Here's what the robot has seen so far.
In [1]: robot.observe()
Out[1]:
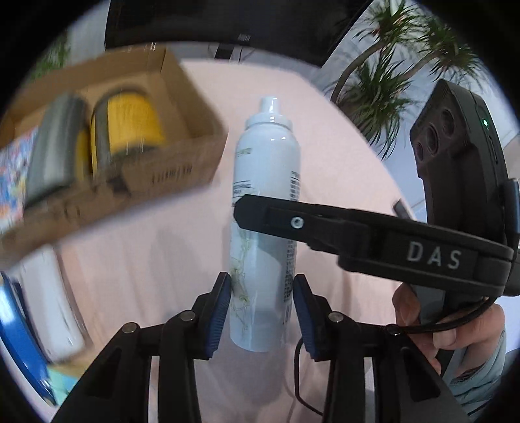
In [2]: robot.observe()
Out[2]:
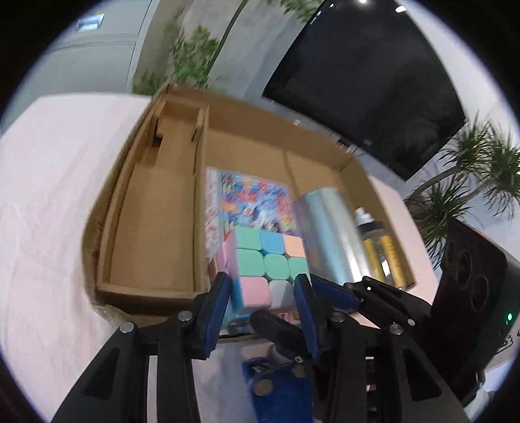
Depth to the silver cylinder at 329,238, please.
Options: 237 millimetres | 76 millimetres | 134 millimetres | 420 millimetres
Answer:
237 millimetres
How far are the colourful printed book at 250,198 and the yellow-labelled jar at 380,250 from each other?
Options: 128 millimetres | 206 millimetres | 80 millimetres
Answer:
206 millimetres
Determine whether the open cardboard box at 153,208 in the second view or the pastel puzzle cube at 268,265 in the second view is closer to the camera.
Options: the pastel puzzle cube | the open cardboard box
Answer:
the pastel puzzle cube
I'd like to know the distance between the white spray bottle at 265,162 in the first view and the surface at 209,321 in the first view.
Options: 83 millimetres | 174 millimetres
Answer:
83 millimetres
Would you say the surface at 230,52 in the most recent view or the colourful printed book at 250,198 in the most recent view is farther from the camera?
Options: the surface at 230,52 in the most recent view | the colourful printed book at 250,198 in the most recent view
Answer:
the surface at 230,52 in the most recent view
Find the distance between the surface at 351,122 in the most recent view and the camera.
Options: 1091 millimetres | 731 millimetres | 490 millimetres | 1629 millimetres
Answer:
731 millimetres
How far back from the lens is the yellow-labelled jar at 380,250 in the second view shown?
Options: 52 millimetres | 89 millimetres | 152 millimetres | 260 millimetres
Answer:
260 millimetres
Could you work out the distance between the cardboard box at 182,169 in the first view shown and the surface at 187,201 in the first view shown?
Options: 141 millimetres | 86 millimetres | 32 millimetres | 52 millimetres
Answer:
52 millimetres
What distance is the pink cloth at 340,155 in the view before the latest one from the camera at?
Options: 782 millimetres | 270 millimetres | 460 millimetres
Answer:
460 millimetres
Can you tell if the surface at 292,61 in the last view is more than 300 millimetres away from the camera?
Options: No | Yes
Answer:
Yes
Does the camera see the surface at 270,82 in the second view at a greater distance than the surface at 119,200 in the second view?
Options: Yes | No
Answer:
Yes
